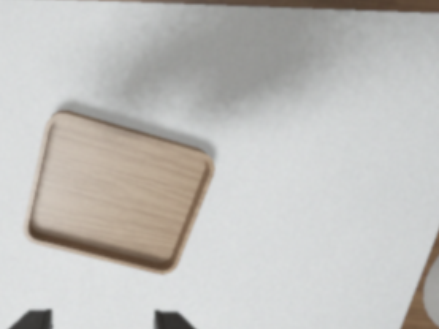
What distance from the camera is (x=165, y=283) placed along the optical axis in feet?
0.871

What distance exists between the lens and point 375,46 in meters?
0.260

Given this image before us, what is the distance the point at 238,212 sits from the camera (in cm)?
26.5

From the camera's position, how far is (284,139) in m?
0.261

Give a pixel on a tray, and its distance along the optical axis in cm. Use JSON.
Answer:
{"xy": [116, 193], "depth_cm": 24.0}

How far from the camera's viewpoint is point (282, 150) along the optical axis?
0.860 ft
